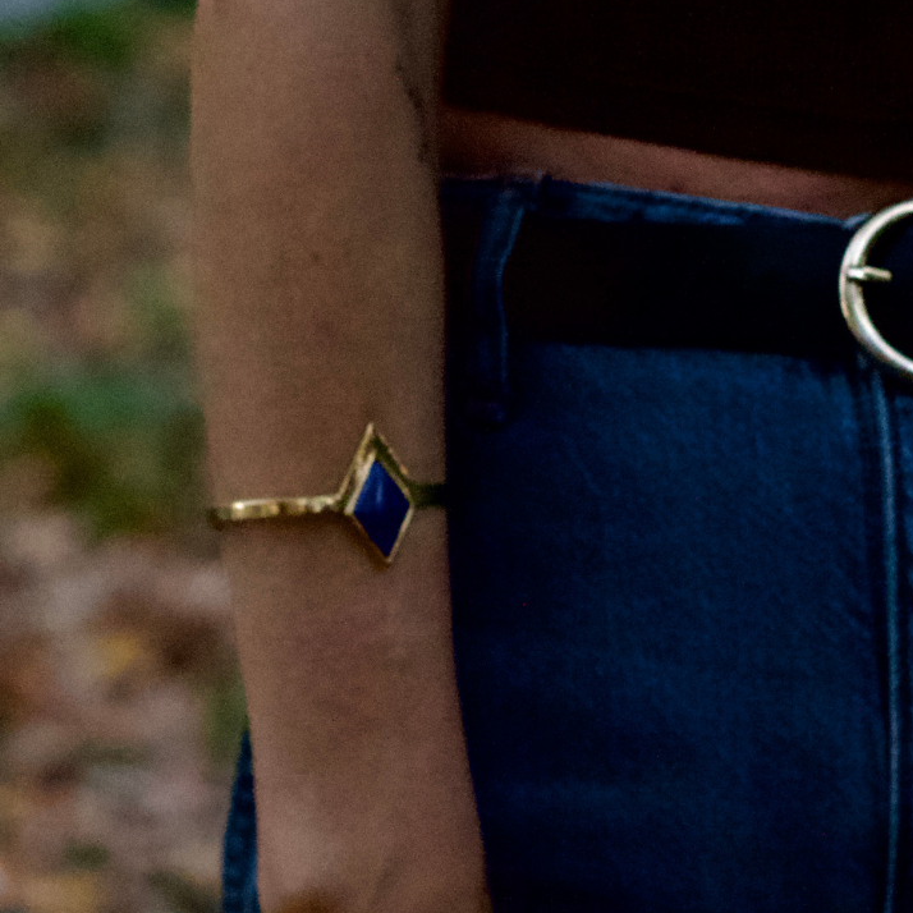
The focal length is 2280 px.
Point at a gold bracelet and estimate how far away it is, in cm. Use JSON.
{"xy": [352, 500], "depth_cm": 50.8}
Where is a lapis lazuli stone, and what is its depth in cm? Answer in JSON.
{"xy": [381, 508], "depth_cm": 51.3}
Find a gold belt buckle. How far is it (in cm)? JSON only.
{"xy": [868, 273], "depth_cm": 52.5}
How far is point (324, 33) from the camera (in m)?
0.511
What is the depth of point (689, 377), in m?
0.534
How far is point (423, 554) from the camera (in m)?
0.524
